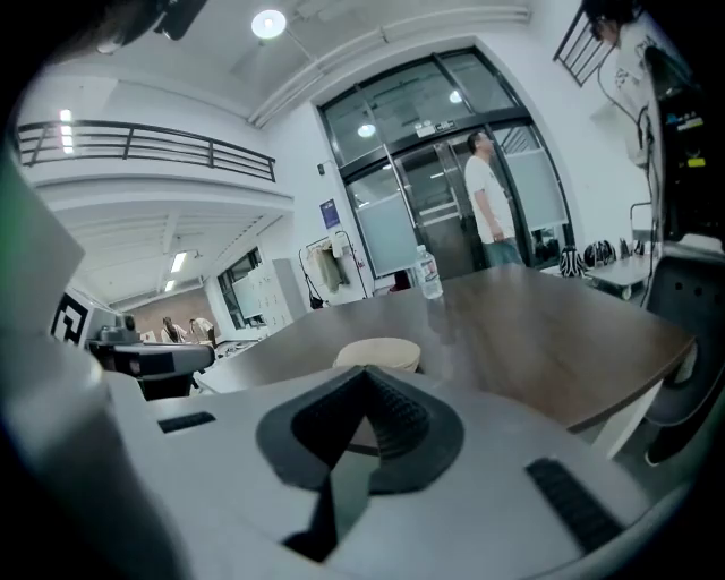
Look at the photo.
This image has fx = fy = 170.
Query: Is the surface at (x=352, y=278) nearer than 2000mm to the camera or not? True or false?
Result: False
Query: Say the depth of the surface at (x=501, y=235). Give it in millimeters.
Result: It's 1085mm away.
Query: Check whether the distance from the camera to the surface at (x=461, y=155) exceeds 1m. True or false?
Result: True
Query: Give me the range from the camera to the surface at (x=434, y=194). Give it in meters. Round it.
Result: Somewhere near 2.41m.
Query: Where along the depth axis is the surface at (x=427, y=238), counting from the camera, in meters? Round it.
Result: Around 2.62m.
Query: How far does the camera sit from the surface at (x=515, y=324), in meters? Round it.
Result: Maybe 0.28m.
